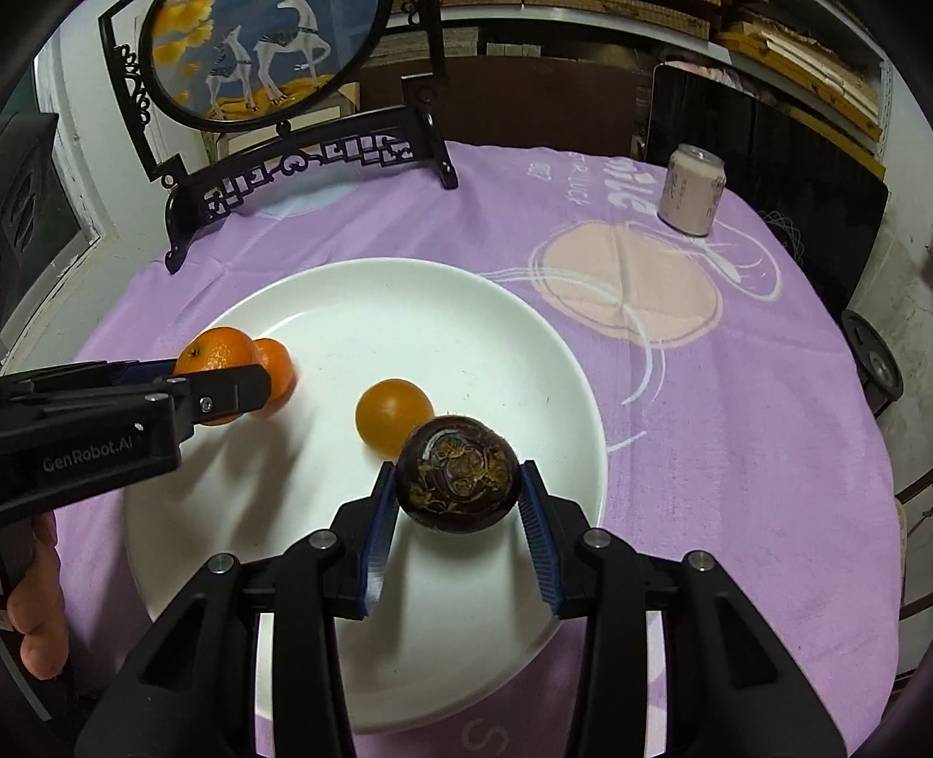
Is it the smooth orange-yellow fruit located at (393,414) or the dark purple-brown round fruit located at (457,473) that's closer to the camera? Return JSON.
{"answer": "dark purple-brown round fruit"}

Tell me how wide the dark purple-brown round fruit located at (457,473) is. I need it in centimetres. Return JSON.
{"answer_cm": 4}

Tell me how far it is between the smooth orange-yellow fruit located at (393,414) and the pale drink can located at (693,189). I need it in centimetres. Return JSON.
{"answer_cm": 34}

